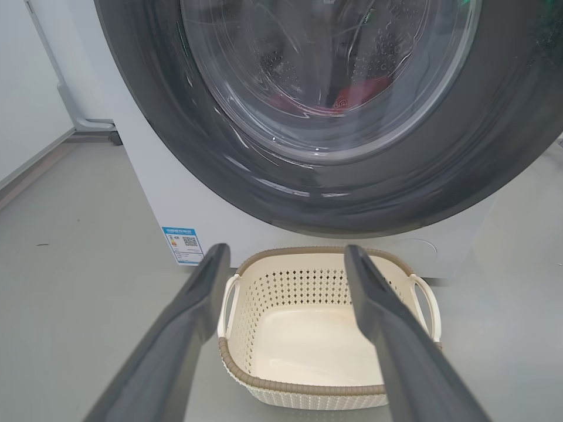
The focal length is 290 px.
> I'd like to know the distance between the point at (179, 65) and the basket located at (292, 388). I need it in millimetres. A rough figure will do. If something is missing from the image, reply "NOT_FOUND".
413 mm.
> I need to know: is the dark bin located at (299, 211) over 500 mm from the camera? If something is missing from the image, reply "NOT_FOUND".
NOT_FOUND
